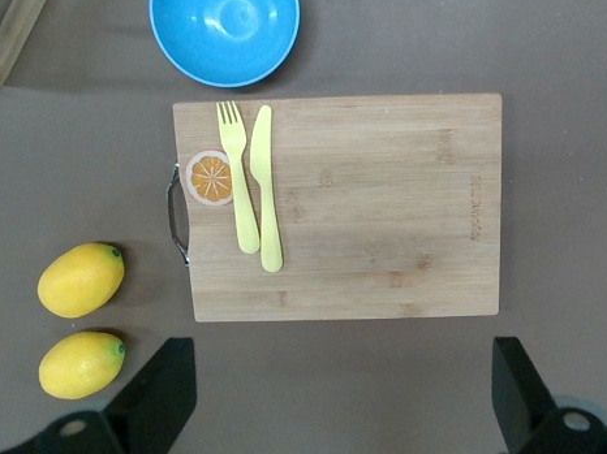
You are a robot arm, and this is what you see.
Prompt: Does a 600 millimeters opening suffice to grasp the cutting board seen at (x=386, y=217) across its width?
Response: yes

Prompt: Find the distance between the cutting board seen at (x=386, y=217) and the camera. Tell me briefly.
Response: The estimated depth of the cutting board seen at (x=386, y=217) from the camera is 524 millimeters.

